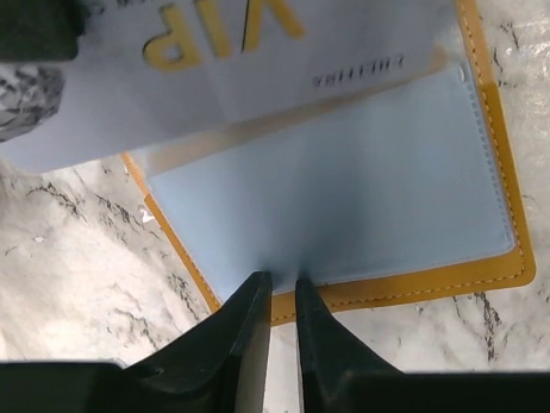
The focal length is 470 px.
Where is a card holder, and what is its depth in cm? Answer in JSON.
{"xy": [385, 198], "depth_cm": 13.0}
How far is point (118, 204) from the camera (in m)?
0.153
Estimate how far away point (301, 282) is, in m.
0.137
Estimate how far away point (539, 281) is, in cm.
14.0
